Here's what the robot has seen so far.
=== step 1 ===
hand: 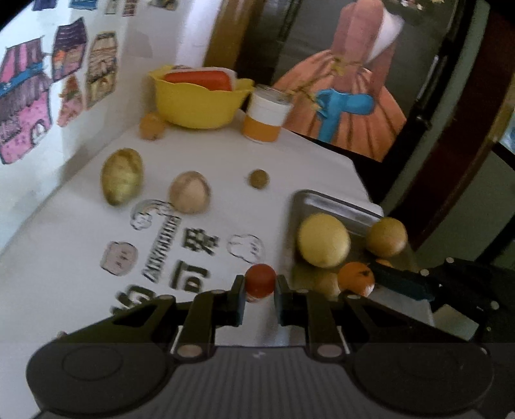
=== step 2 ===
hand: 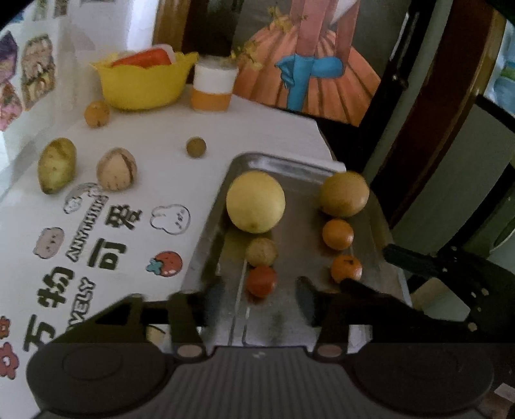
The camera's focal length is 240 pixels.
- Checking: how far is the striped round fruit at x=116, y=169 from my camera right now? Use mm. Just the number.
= 209
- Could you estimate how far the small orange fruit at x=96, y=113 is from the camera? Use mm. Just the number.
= 294
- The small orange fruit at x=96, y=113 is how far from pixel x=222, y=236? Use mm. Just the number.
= 311
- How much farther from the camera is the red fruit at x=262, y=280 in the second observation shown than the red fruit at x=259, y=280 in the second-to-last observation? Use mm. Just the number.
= 49
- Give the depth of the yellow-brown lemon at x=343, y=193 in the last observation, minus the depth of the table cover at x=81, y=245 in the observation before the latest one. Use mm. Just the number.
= 65
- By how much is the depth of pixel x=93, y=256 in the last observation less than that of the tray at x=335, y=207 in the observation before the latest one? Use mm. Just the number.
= 184
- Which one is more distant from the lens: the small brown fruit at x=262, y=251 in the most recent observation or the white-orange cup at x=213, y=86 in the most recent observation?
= white-orange cup
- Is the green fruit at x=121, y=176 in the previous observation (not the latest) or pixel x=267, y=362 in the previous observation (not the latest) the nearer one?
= pixel x=267, y=362 in the previous observation (not the latest)
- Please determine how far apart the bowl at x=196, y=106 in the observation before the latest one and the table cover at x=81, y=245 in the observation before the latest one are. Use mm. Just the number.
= 291
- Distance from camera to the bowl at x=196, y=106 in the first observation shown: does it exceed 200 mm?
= Yes
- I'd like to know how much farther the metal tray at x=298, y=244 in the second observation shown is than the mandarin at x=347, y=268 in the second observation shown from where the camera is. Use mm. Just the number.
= 38
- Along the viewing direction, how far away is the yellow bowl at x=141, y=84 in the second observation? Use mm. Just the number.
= 312
